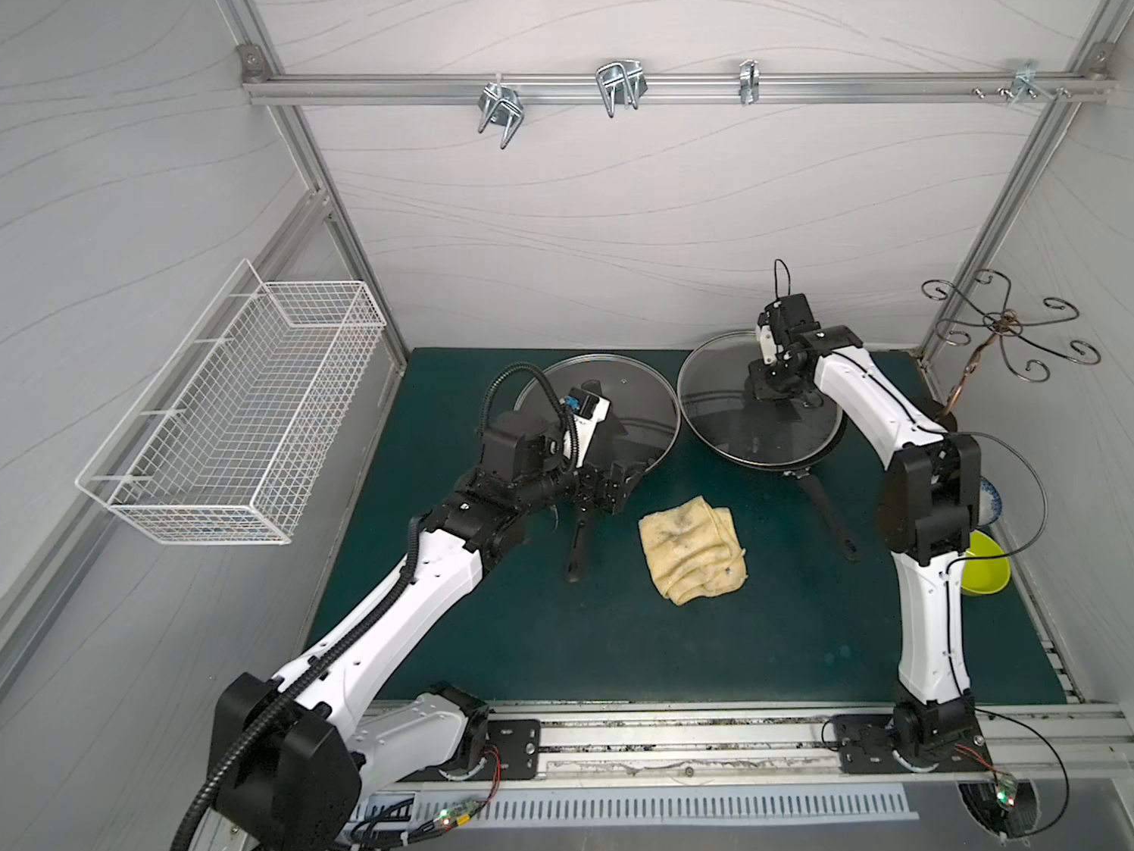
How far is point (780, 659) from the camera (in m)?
0.83
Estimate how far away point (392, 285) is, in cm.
111.5
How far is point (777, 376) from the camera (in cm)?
86.4
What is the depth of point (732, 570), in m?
0.91
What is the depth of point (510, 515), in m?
0.58
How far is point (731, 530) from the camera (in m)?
0.96
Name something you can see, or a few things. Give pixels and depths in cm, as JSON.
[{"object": "yellow cleaning cloth", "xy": [693, 550], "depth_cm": 92.2}, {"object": "black base copper hook stand", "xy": [994, 320], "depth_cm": 84.5}]
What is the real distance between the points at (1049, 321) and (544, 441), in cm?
77.9
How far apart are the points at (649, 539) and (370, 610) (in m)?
0.53
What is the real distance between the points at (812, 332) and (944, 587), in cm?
34.8
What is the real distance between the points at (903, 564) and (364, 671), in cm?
54.5
